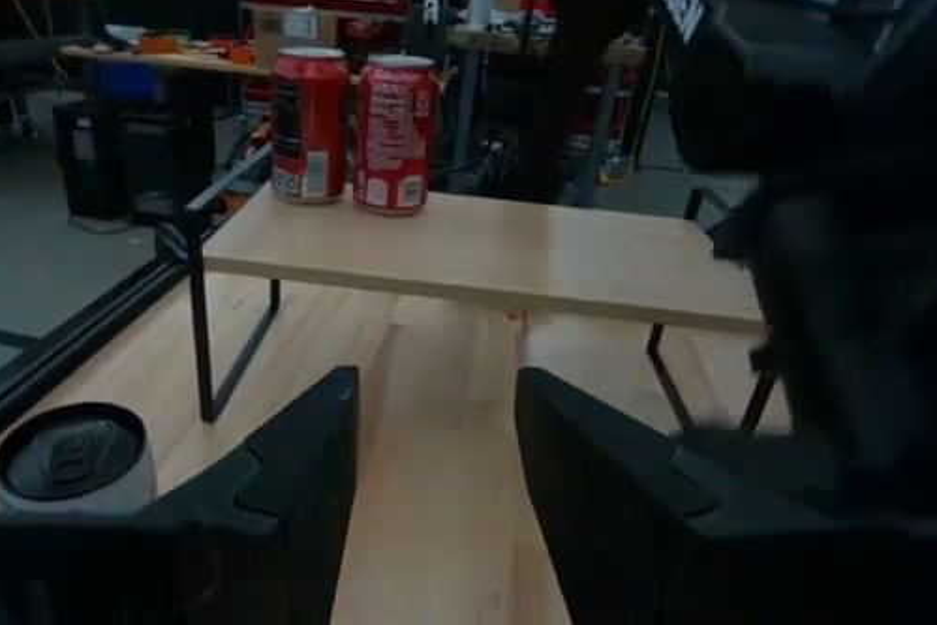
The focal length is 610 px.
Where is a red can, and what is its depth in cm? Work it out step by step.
Position in the image: (310, 72)
Opposite edges: (310, 47), (310, 201)
Apparent size = 201 - 47 = 154 px
Actual size ≈ 12.4 cm
Distance from the camera = focal length × actual size / apparent size = 610 × 12.4 / 154 = 49.1 cm
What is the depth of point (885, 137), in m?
0.183
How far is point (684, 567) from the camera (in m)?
0.058
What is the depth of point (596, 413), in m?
0.084
